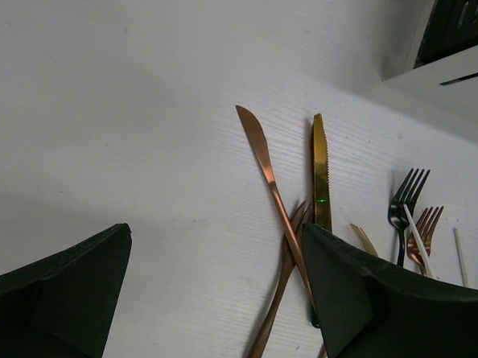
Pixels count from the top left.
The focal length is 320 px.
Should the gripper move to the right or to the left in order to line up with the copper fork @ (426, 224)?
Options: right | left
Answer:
right
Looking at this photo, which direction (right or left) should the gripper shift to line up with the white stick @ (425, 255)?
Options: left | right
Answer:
right
